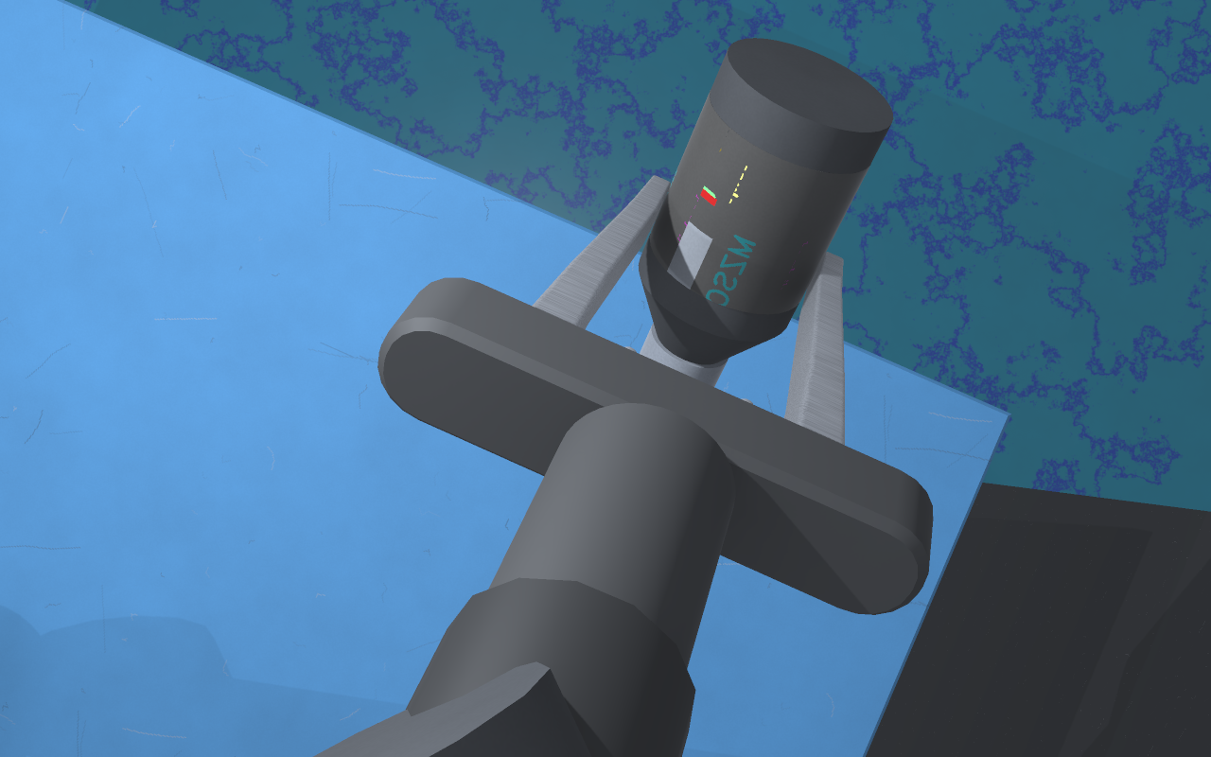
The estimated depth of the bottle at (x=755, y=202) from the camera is 42.9 centimeters.
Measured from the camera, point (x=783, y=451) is 35.0 centimeters away.
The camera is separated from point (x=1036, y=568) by 113.0 centimeters.
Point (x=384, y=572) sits 74.0 centimeters from the camera.
